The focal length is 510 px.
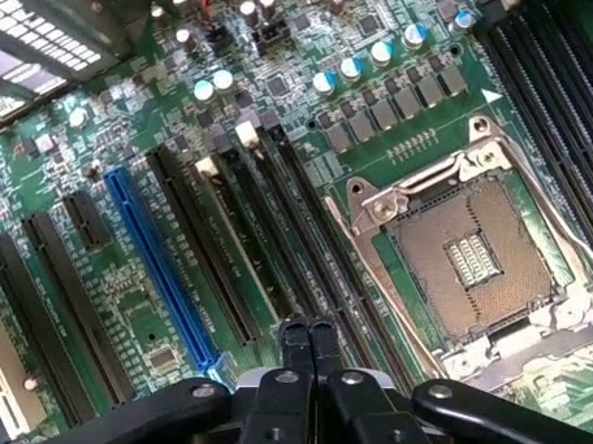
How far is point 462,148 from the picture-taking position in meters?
0.209

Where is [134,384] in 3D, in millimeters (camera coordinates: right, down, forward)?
(-70, 70, 220)

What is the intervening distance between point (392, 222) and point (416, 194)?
16mm

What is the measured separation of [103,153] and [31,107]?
38 millimetres

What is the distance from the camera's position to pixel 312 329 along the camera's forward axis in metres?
0.151

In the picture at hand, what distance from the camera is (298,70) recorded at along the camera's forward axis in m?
0.213

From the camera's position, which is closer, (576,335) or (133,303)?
(576,335)

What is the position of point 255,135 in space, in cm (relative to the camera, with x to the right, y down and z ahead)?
(-1.6, -3.3, 19.5)

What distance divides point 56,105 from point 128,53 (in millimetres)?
40

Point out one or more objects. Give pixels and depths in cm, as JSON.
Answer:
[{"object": "empty CPU socket", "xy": [477, 253], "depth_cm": 21.3}]

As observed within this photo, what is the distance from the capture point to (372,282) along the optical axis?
0.214 metres

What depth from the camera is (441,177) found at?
8.18 inches

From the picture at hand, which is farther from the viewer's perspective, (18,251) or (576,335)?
(18,251)

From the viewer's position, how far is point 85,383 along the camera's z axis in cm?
22.0

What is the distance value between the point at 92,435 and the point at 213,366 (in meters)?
0.119

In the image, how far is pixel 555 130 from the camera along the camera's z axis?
0.688ft

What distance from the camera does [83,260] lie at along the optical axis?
21.9cm
